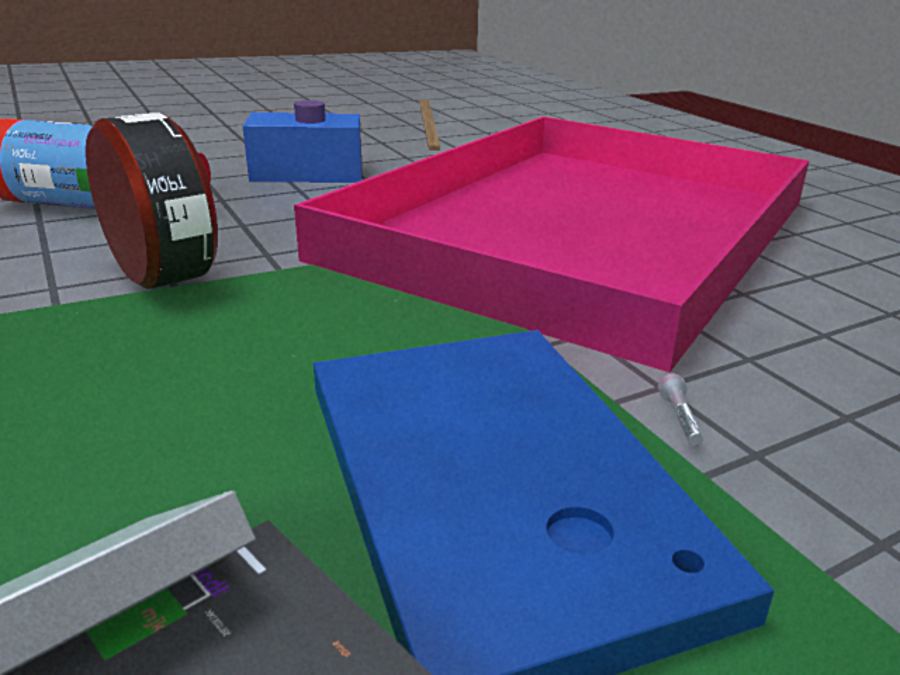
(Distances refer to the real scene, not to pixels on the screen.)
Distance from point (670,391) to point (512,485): 10.0cm
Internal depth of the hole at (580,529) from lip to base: 0.4cm
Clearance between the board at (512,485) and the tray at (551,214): 2.1cm
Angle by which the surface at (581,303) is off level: 90°
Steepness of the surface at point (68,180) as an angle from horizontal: 87°
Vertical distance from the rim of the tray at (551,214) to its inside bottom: 3.1cm
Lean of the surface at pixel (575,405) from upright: 90°
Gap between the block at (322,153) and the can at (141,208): 13.7cm
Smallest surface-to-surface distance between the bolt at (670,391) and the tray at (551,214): 1.9cm
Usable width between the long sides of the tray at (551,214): 21.7cm
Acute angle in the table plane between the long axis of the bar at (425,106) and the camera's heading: 5°
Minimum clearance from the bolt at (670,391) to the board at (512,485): 2.6cm
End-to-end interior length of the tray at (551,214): 29.7cm
